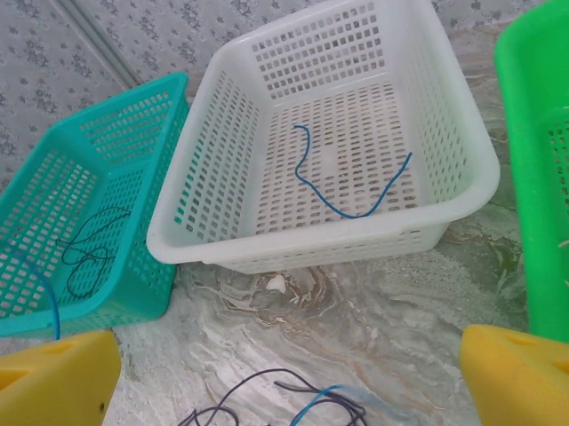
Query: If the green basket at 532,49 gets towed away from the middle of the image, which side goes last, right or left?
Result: left
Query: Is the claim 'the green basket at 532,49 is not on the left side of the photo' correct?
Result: yes
